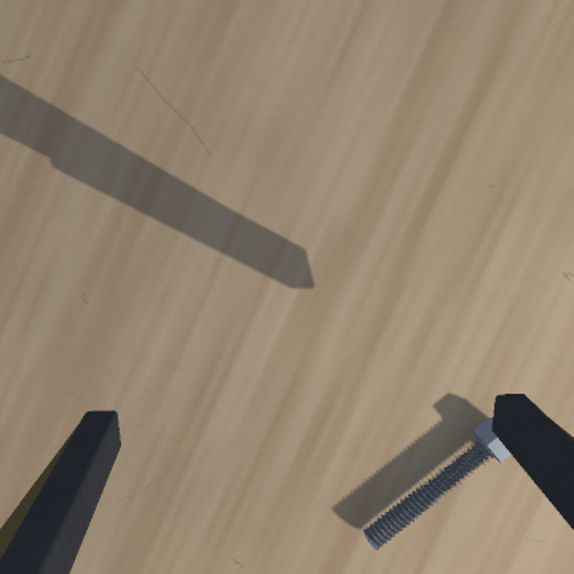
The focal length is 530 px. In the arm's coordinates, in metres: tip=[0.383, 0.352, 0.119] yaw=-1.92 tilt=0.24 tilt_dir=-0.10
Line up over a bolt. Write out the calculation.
Bolt: pixel (437, 487)
Going straight down, the gripper lands at: (302, 378)
Offset right in the picture: about 0.033 m
Offset up in the picture: about -0.025 m
Picture right, in the arm's axes = (cos(yaw), sin(yaw)) = (cos(-1.92), sin(-1.92)) = (-0.342, -0.940)
Picture up, in the arm's axes = (-sin(yaw), cos(yaw)) = (0.940, -0.342)
Move = offset right * picture right + offset up * picture up = 0.033 * (-0.342, -0.940) + (-0.025) * (0.940, -0.342) = (-0.035, -0.022) m
New position = tip + move = (0.383, 0.352) + (-0.035, -0.022) = (0.348, 0.330) m
Length of the move = sqrt((-0.035)^2 + (-0.022)^2) = 0.041 m
Already lined up (within 0.02 m)? 0.041 >= 0.02, so no
